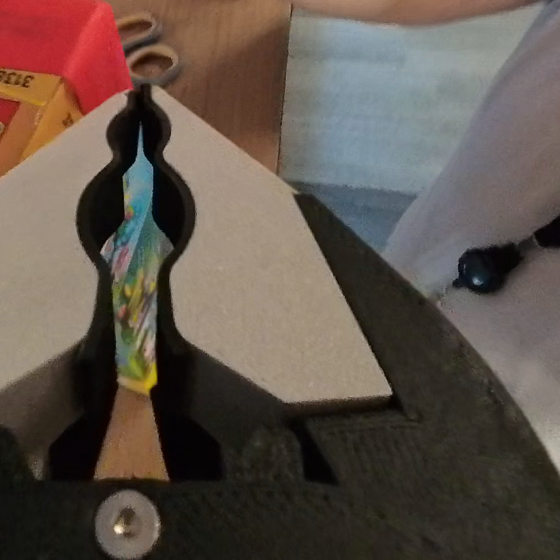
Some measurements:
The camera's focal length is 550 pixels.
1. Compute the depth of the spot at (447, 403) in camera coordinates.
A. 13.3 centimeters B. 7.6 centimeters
B. 7.6 centimeters
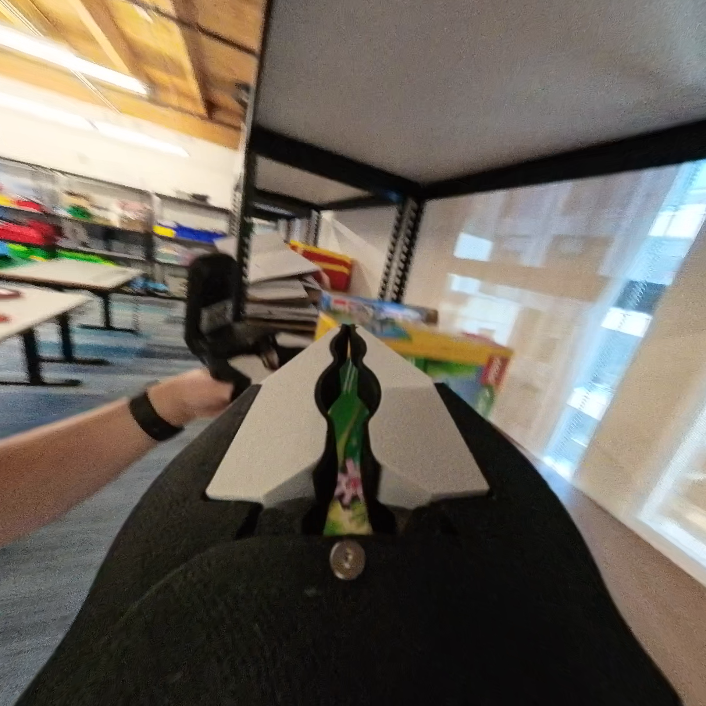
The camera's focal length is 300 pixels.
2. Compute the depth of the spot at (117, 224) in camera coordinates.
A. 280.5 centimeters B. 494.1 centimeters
B. 494.1 centimeters
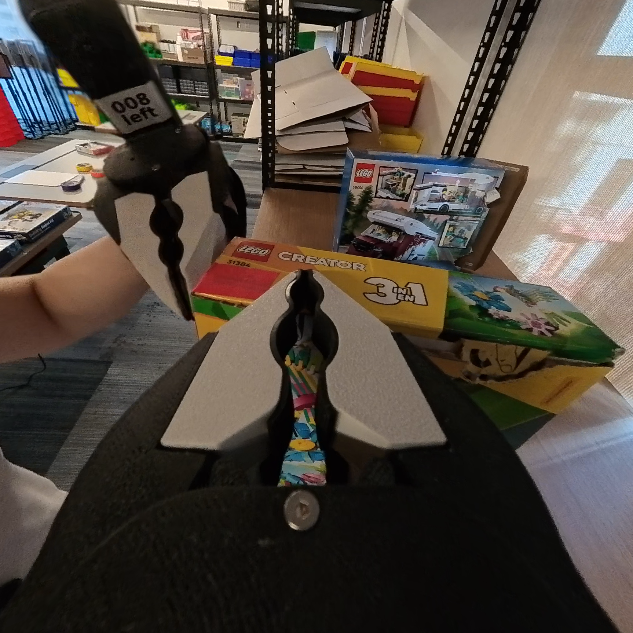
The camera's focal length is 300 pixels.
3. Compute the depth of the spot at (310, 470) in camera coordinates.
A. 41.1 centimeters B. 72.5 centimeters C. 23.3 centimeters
C. 23.3 centimeters
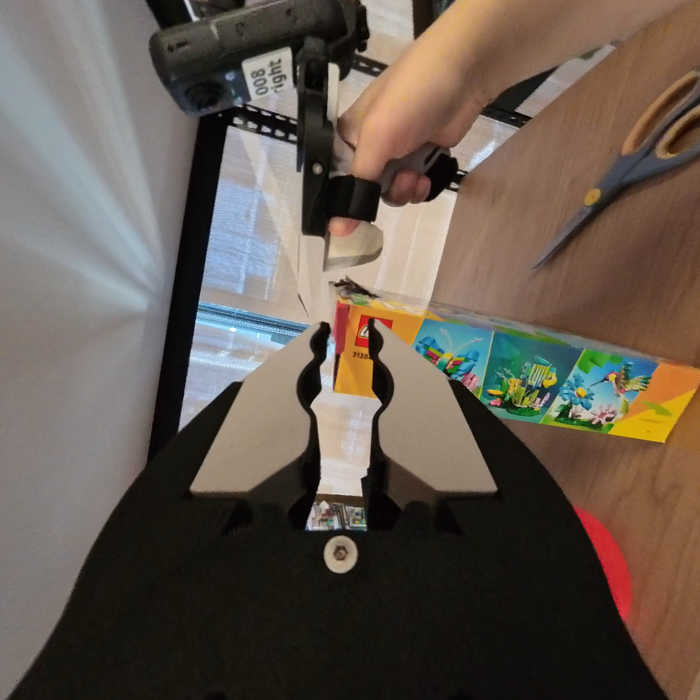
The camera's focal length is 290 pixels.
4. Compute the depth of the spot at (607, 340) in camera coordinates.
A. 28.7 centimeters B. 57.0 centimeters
A. 28.7 centimeters
